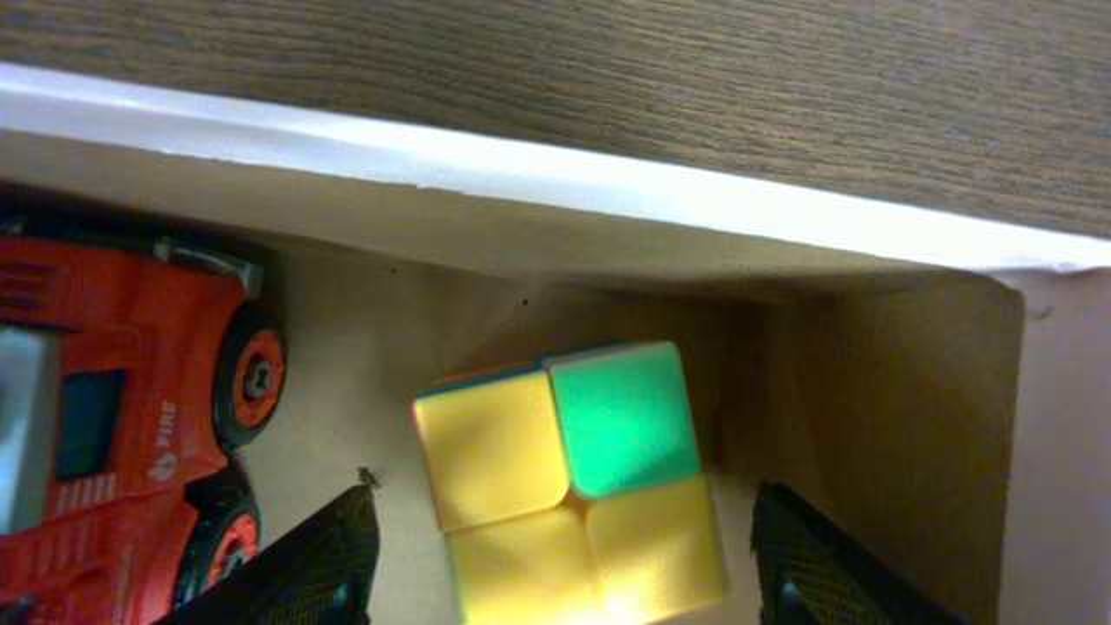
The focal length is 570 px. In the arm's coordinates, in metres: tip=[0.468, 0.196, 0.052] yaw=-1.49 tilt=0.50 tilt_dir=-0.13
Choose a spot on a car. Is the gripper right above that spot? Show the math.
Car: at (144, 341)
Where the gripper would land: (549, 517)
Gap right in the picture ≈ -0.069 m
Gap up in the picture ≈ 0.030 m
Picture right, in the arm's axes = (cos(yaw), sin(yaw)) = (cos(-1.49), sin(-1.49)) = (0.081, -0.997)
Picture up, in the arm's axes = (-sin(yaw), cos(yaw)) = (0.997, 0.081)
Move = gap right × picture right + gap up × picture up = -0.069 × (0.081, -0.997) + 0.030 × (0.997, 0.081) = (0.024, 0.071) m
Goal = tip + move = (0.468, 0.196) + (0.024, 0.071) = (0.492, 0.267) m
Length of the move = √(0.024² + 0.071²) = 0.075 m
Lined up (within 0.02 m)? 0.075 ≥ 0.02, so no
